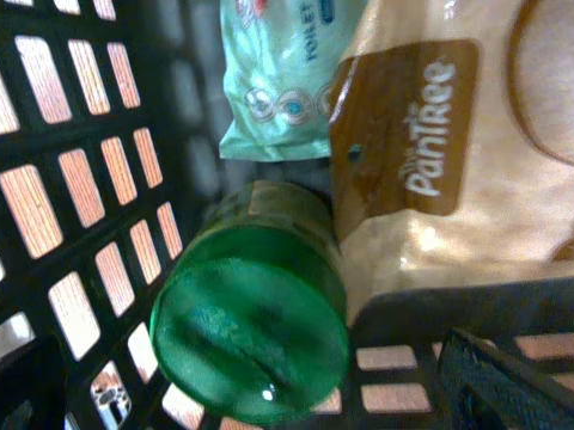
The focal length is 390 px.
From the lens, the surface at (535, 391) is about 7 centimeters away.
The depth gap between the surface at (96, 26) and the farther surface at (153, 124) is 3 centimeters.
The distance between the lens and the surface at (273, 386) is 12 centimeters.
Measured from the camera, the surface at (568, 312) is 18 centimeters away.
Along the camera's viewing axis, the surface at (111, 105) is 14 centimeters out.
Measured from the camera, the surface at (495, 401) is 8 centimeters away.
